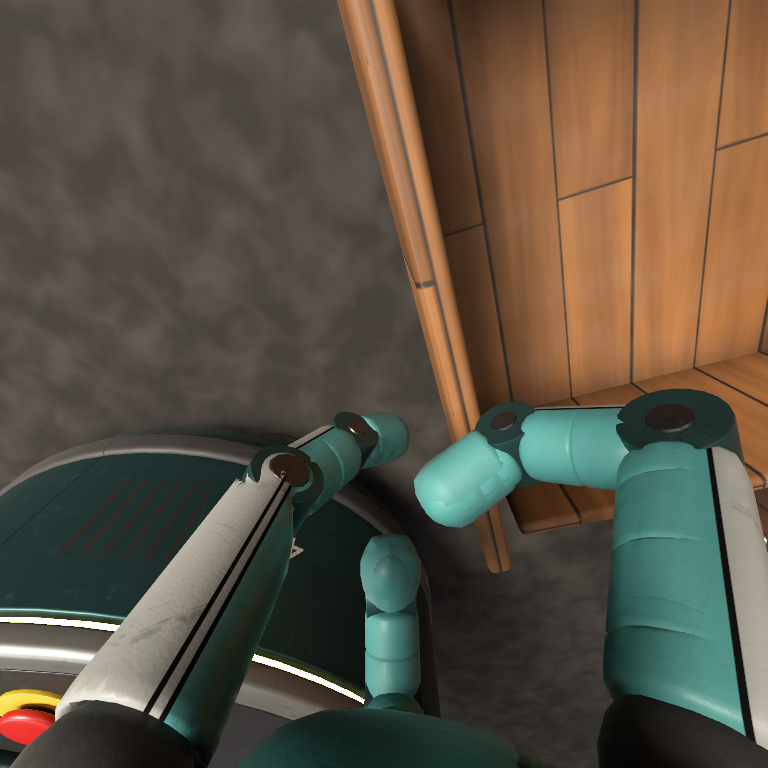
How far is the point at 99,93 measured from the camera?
0.891 feet

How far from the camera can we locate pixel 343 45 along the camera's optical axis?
259 millimetres

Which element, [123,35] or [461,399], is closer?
[461,399]

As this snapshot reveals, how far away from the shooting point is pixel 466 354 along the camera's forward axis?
149mm

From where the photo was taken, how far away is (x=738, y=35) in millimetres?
204

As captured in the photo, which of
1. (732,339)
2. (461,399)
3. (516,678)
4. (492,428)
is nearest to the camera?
(492,428)

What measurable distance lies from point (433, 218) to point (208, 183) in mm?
264

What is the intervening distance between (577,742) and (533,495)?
949 mm

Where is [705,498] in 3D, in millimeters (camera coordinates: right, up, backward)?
(49, -18, -54)

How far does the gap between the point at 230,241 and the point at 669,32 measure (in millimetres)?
332

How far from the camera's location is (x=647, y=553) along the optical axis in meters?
0.052

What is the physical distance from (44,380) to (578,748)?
1.208 m

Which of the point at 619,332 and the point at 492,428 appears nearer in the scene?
the point at 492,428

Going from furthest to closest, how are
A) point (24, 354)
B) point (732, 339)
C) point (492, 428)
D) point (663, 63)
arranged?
point (24, 354) > point (732, 339) > point (663, 63) > point (492, 428)

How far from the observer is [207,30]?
25.5cm

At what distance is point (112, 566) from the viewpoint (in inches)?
8.60

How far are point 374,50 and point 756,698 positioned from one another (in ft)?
0.504

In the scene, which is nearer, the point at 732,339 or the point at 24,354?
the point at 732,339

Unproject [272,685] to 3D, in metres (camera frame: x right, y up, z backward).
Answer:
(-0.062, -0.167, -0.196)

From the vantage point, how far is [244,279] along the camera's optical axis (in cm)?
33.4

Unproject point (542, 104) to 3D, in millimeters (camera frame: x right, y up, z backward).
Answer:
(98, 172, -218)

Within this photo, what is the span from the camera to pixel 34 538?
0.234 meters

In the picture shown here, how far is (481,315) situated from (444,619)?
526mm
